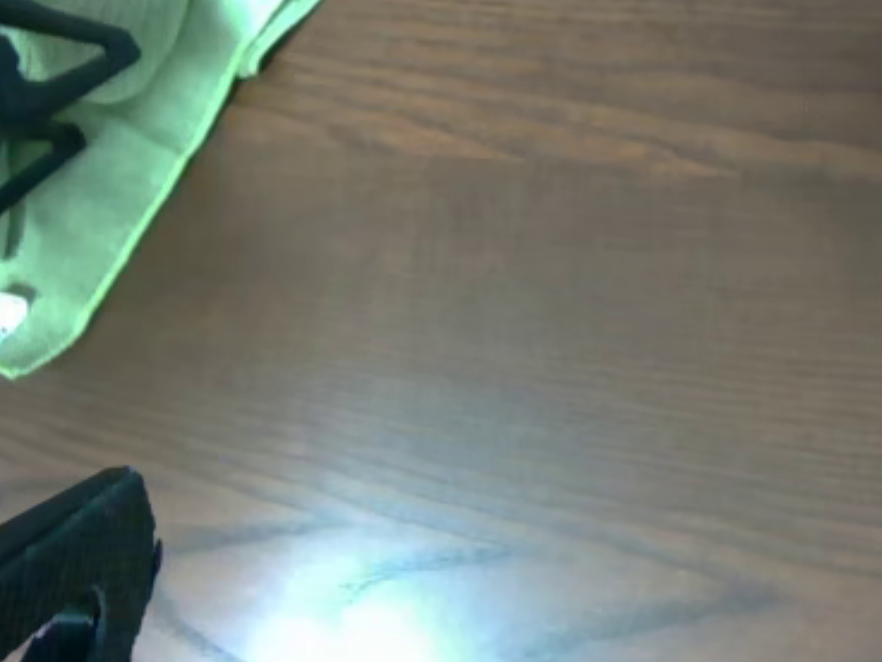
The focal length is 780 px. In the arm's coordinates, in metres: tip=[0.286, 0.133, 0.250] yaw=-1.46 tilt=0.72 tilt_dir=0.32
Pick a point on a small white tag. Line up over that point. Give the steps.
Small white tag: at (5, 308)
Where the gripper would land: (627, 477)
Gap right in the picture ~ -0.327 m
Gap up in the picture ~ 0.084 m
Picture right, in the arm's axes = (cos(yaw), sin(yaw)) = (cos(-1.46), sin(-1.46)) = (0.111, -0.994)
Picture up, in the arm's axes = (-sin(yaw), cos(yaw)) = (0.994, 0.111)
Move = gap right * picture right + gap up * picture up = -0.327 * (0.111, -0.994) + 0.084 * (0.994, 0.111) = (0.047, 0.334) m
Goal = tip + move = (0.286, 0.133) + (0.047, 0.334) = (0.333, 0.467) m
Distance to move = sqrt(0.047**2 + 0.334**2) = 0.337 m
Lined up to begin with (within 0.02 m)? 0.337 >= 0.02, so no
